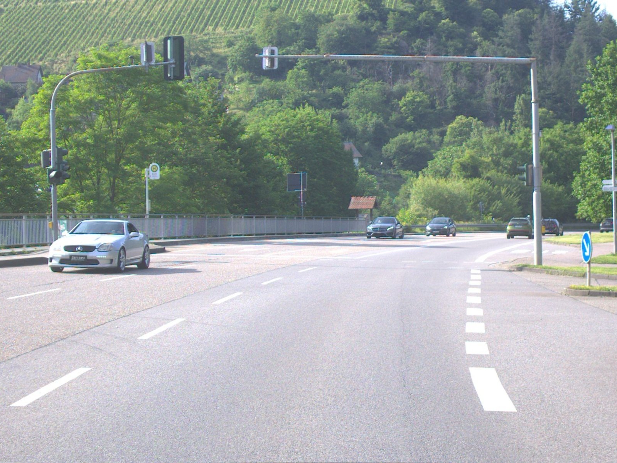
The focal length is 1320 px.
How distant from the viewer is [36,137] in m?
58.9

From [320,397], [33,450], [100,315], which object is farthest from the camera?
[100,315]

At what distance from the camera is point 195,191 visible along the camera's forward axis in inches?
3131

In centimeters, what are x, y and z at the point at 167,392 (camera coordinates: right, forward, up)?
(-121, 1130, -136)

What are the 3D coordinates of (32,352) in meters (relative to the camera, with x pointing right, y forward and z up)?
(-2.93, 14.07, -1.28)

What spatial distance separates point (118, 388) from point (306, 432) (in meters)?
2.69

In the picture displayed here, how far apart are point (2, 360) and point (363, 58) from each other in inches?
1023

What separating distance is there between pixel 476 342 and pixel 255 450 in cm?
829

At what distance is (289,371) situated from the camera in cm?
1306

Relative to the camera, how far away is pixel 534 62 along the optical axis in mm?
37838

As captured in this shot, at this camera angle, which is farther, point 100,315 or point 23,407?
point 100,315

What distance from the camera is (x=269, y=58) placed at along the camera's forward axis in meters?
38.2

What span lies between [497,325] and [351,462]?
11.2 m

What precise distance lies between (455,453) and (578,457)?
2.58 ft

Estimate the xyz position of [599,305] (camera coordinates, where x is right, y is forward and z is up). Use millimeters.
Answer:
(5349, 24249, -1343)

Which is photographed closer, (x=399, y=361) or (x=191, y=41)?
(x=399, y=361)

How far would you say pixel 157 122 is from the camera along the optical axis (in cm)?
6991

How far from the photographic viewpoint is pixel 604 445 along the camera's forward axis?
9.03 meters

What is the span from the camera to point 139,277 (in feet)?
98.3

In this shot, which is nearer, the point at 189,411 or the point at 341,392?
the point at 189,411

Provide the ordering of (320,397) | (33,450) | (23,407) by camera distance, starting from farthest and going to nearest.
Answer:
(320,397) → (23,407) → (33,450)

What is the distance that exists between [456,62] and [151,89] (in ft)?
102

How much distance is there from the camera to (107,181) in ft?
220
